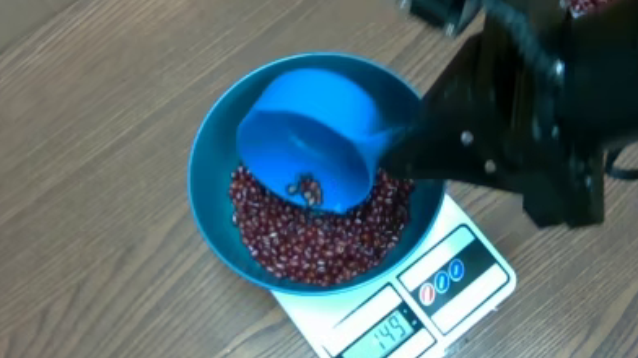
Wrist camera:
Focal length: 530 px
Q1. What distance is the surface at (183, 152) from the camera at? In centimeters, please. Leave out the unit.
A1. 47.4

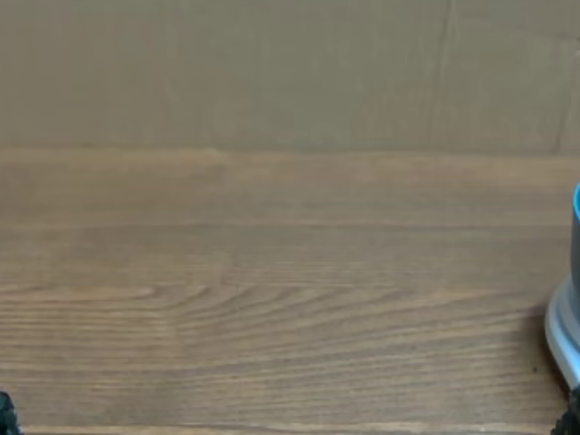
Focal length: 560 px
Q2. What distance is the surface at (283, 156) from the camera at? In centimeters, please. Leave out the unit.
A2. 60.3

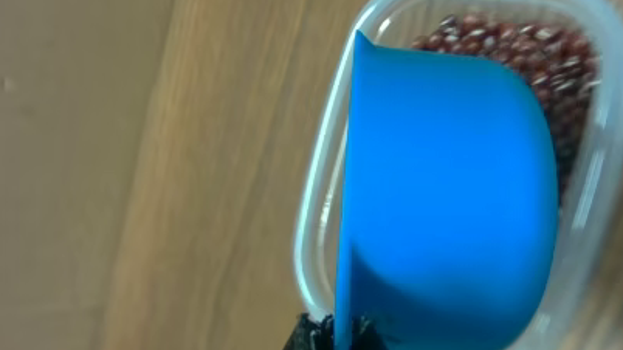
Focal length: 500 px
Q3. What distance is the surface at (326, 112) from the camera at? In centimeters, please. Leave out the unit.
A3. 22.4

